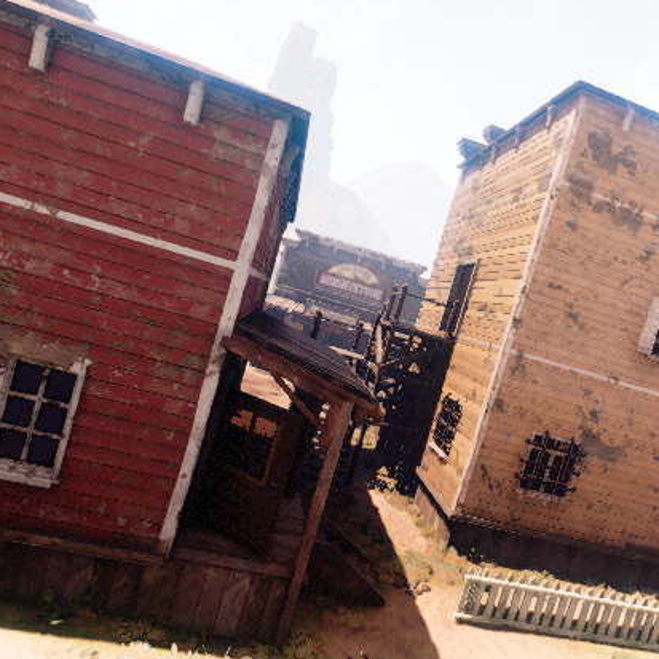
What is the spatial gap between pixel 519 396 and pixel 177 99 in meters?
9.15

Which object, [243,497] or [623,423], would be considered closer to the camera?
[243,497]

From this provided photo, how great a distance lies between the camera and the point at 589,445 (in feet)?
38.6

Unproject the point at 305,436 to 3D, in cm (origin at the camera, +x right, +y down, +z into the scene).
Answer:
(-42, 210, 1007)

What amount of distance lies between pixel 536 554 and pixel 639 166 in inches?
378

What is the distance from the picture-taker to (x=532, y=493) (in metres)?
11.7

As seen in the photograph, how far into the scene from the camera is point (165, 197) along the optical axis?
6755 millimetres

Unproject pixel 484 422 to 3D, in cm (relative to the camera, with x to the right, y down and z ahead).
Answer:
(362, 214, 1148)

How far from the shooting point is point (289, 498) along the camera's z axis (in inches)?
397

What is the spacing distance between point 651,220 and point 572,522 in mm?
7531

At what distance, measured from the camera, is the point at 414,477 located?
601 inches

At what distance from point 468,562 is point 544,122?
1102 cm

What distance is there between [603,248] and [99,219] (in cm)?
1041

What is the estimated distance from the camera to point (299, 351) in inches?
322

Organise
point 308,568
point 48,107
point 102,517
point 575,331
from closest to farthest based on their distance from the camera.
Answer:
point 48,107, point 102,517, point 308,568, point 575,331

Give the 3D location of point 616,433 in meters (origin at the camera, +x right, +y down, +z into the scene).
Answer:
(7.05, 2.54, 11.81)

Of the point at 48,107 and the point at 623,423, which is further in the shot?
the point at 623,423

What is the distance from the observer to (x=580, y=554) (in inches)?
477

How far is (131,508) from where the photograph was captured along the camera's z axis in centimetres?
703

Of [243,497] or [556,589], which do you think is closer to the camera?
[243,497]

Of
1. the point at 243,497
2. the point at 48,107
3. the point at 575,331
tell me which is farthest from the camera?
the point at 575,331

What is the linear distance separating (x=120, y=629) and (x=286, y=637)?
225cm

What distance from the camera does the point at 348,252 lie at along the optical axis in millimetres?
34471
